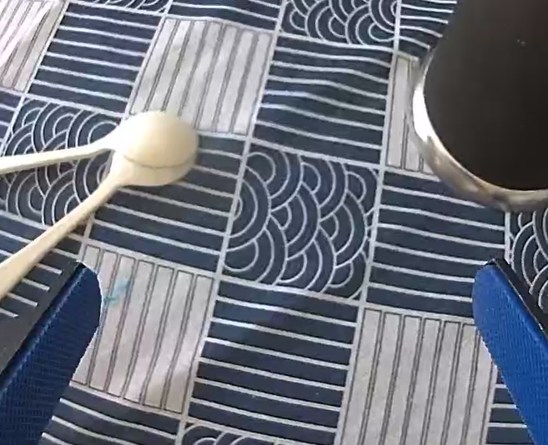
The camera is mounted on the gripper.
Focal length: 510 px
> For this image, determine the depth of the spot at pixel <188, 133>.
1. 264mm
2. 582mm
3. 120mm
4. 55mm
1
> Now find how far the spot at pixel <425, 332> is from the spot at pixel <408, 147>.
1. 190mm
2. 28mm
3. 53mm
4. 101mm
4
> What's the spatial distance between the spot at pixel <52, 57> and the spot at pixel <188, 133>?
1. 61mm
2. 116mm
3. 219mm
2
> Figure out whether the spot at pixel <425, 332> or the spot at pixel <52, 57> is nearer the camera.
1. the spot at pixel <425, 332>
2. the spot at pixel <52, 57>
1
> how far away is the spot at pixel <469, 149> from the camera in this shot
1. 81mm
2. 141mm
3. 246mm
4. 46mm
3
> Under 400mm from the camera, the spot at pixel <510, 432>?
1. Yes
2. No
1
> What's the camera's distance to the spot at pixel <408, 147>?
1. 1087mm
2. 2163mm
3. 274mm
4. 546mm
3
